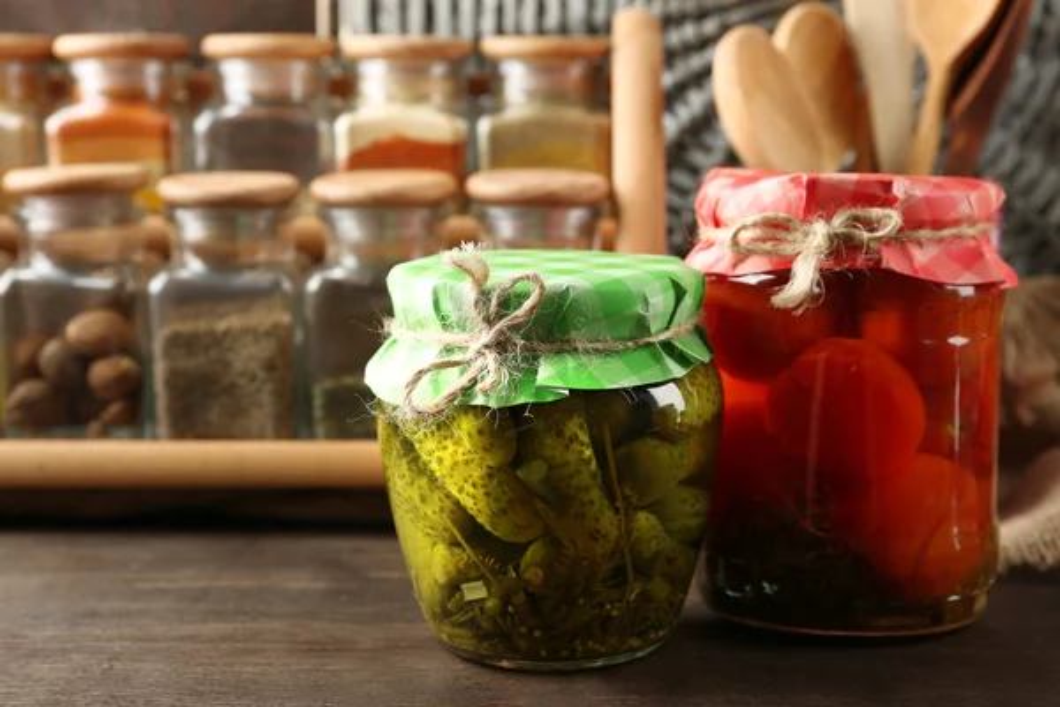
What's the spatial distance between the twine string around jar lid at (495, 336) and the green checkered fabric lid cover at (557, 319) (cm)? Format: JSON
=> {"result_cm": 1.9}
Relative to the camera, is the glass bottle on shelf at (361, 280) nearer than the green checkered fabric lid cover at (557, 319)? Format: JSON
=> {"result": false}
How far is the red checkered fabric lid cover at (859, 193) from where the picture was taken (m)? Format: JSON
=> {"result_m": 0.608}
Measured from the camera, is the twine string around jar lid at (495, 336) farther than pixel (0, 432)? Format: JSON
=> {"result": false}
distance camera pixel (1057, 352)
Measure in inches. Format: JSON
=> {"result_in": 31.9}
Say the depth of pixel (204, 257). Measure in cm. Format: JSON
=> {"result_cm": 77.0}
